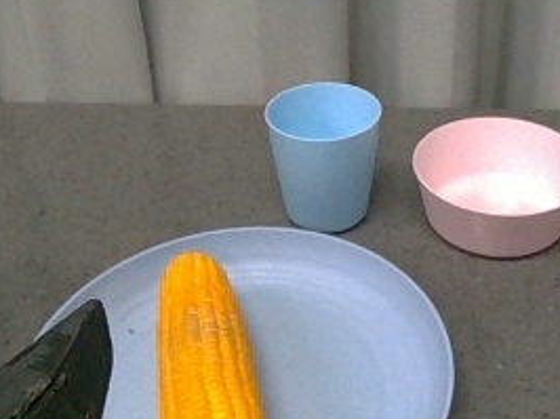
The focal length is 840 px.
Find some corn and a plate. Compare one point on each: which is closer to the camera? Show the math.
Corn: pixel (209, 380), depth ≈ 39.5 cm
Plate: pixel (348, 380), depth ≈ 45.4 cm
Depths: 39.5 < 45.4
Answer: corn
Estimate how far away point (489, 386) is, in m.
0.457
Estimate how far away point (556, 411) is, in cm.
44.1
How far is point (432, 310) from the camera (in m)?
0.464
